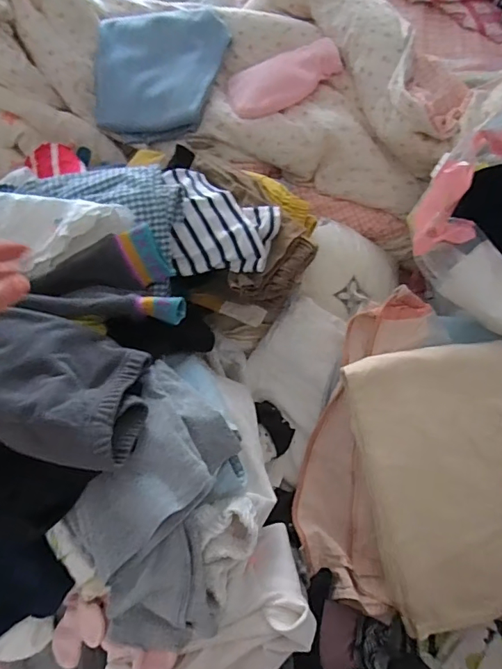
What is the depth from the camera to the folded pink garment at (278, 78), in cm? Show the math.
Opposite edges: (229, 105), (340, 56)
Physical size across the view ≈ 19.2 cm
Size in pixels = √((340 − 229)² + (105 − 56)²) = 121 px
Focal length ≈ 480 px
Distance = focal length × physical size / size in pixels = 480 × 19.2 / 121 = 76.2 cm
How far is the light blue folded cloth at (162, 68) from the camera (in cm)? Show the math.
Opposite edges: (97, 43), (230, 43)
Physical size across the view ≈ 22.1 cm
Size in pixels = 230 − 97 = 133 px
Distance = focal length × physical size / size in pixels = 480 × 22.1 / 133 = 79.8 cm
